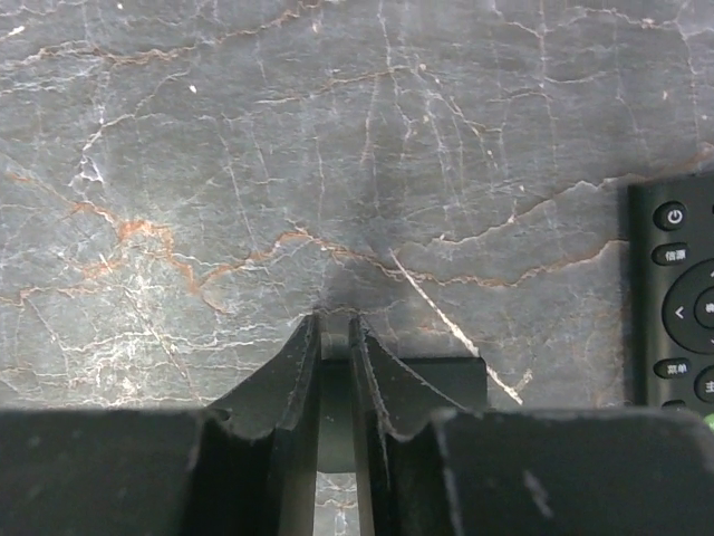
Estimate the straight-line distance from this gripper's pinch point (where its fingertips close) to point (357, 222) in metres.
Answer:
0.032

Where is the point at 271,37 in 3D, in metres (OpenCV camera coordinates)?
(-0.025, -0.066, 0.137)

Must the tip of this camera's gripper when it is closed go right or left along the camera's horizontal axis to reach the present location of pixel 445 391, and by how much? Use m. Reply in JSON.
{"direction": "right", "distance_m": 0.036}

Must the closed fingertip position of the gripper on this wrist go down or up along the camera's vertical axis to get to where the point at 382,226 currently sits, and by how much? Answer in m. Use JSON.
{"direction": "up", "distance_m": 0.030}

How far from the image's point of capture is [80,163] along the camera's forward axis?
13.8cm

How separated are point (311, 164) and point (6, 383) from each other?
0.119 m

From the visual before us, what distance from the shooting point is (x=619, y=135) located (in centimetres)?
15.1

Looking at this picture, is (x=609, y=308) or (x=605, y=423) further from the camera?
(x=609, y=308)

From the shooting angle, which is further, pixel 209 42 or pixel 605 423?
pixel 209 42

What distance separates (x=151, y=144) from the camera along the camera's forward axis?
0.139 metres

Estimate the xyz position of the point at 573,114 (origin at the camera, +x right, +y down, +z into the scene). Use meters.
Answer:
(0.066, -0.047, 0.148)

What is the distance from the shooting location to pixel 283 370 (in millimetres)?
98

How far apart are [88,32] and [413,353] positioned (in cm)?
13.5

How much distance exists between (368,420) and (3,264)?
130 millimetres

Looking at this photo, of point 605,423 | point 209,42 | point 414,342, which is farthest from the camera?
point 414,342

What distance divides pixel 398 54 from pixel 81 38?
9.0 cm

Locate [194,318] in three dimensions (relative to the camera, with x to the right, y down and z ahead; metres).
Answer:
(-0.051, 0.016, 0.149)

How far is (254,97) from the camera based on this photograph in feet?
0.458

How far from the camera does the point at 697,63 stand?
0.489 feet

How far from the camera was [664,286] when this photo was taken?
0.148 m

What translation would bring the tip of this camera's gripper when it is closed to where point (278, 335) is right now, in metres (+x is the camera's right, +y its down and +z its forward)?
(-0.018, 0.004, 0.003)

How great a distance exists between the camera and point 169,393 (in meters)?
0.153

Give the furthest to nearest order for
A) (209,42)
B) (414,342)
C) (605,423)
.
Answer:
(414,342), (209,42), (605,423)

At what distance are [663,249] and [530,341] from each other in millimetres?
47

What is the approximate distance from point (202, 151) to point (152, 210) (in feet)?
0.077

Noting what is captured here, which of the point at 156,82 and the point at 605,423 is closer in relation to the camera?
the point at 605,423

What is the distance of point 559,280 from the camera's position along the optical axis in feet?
0.516
